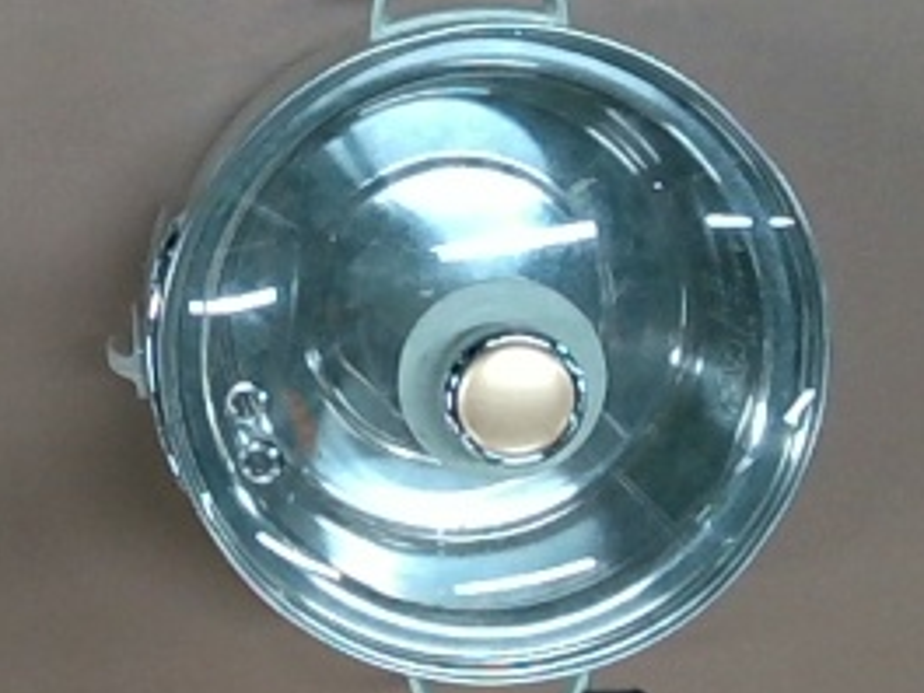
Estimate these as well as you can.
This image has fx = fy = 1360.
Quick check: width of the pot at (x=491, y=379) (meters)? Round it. 0.25
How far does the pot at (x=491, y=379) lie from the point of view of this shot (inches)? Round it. 17
